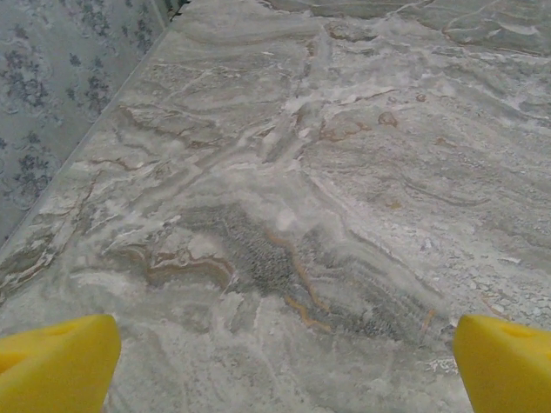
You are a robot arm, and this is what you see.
The surface at (x=59, y=270) or the surface at (x=341, y=318), farther from camera?
The surface at (x=59, y=270) is further.
Which is closest to the camera between the surface at (x=58, y=243) and the surface at (x=466, y=32)?
The surface at (x=58, y=243) is in front.
For the surface at (x=243, y=93) and the surface at (x=200, y=242), how much farther from the camera is the first? (in centimetres)
It's 7.7 cm deeper.
Let me know the depth of the surface at (x=36, y=247). (in centimetres)
That's 22.2 cm.
How much is the distance from the surface at (x=341, y=318) to the surface at (x=59, y=270)? (in centimetres)
Roughly 17.2 cm in a straight line.
How far is the surface at (x=58, y=243) to the surface at (x=243, y=93)? (in centimetres)
About 17.7 cm, straight-line.
